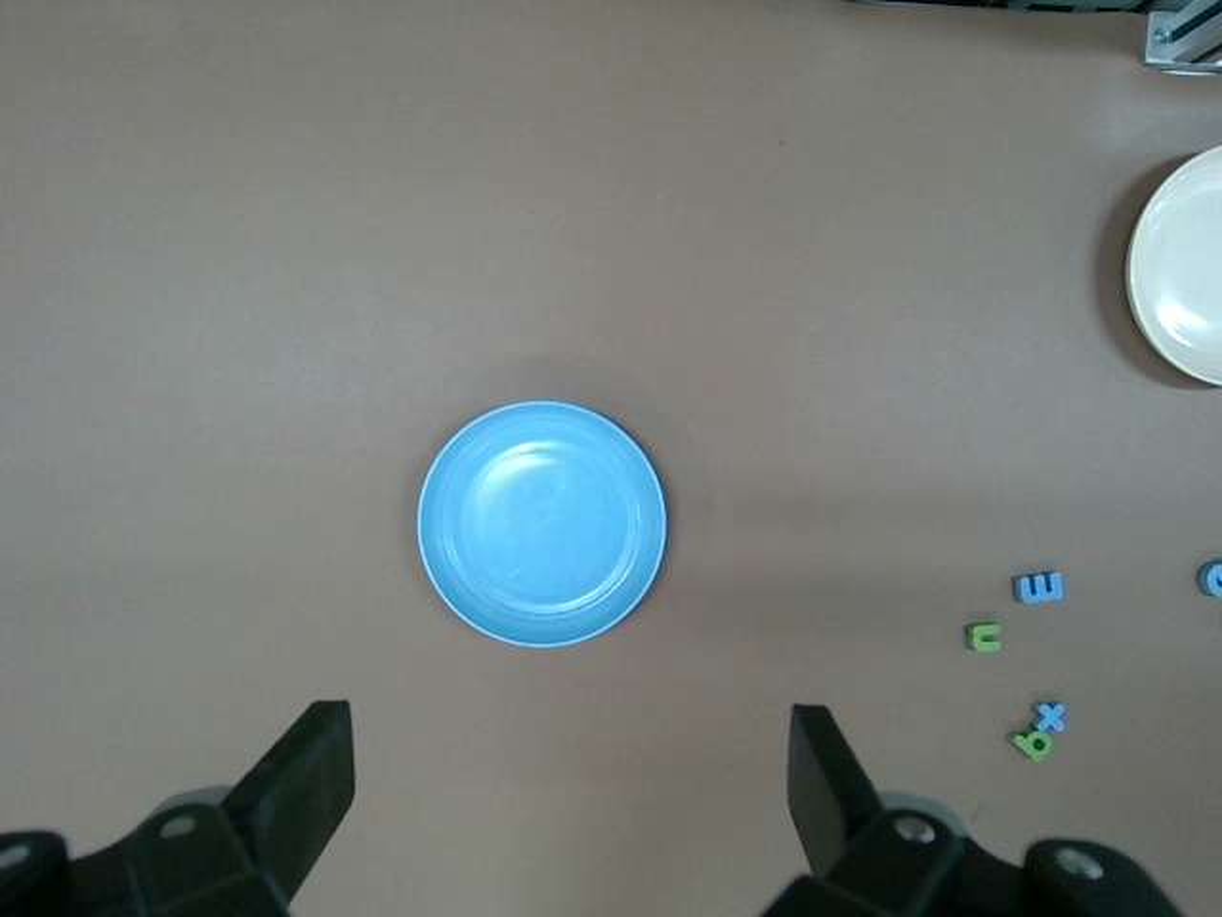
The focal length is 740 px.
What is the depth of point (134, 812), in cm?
62.5
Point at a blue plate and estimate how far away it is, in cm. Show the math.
Position in the image: (545, 522)
Endpoints: (417, 524), (667, 524)
Apparent size = 667 - 417 = 250 px
Actual size: about 20.2 cm
Distance from the camera = focal length * actual size / apparent size = 740 * 20.2 / 250 = 59.8 cm
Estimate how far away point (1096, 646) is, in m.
0.644
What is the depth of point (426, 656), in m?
0.624
